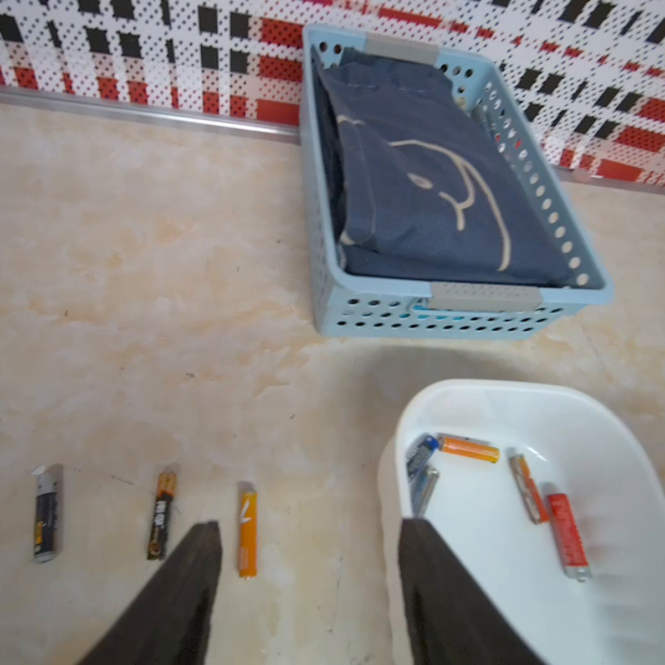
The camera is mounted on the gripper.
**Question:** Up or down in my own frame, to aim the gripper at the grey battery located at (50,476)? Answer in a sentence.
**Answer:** In gripper coordinates, the vertical direction toward the grey battery located at (50,476) is down.

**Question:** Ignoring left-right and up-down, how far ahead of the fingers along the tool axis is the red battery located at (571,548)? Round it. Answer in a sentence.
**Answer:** Projected onto the approach axis, the distance from the fingertips to the red battery located at (571,548) comes to 10 centimeters.

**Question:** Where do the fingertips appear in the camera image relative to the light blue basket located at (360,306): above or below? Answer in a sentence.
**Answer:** The fingertips appear below the light blue basket located at (360,306) in the camera image.

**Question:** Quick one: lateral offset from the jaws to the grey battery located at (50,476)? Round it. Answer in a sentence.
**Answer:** The horizontal offset in the image from the tool tip to the grey battery located at (50,476) is 15 centimeters left.

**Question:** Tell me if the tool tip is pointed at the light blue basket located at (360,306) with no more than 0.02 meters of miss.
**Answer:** no

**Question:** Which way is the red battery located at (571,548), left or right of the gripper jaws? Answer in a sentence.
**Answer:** Relative to the end effector, the red battery located at (571,548) falls on the right.

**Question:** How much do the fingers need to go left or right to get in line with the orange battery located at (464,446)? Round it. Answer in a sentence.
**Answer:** To line the gripper up with the orange battery located at (464,446), it needs to move 11 centimeters right.

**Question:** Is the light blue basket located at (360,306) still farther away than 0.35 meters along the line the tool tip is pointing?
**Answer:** no

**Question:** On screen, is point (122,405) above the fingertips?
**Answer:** Yes.

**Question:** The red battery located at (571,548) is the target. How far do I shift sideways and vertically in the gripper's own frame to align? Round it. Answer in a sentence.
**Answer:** In gripper coordinates, pointing the fingers straight at the red battery located at (571,548) calls for a shift of 17 centimeters right and 14 centimeters down.

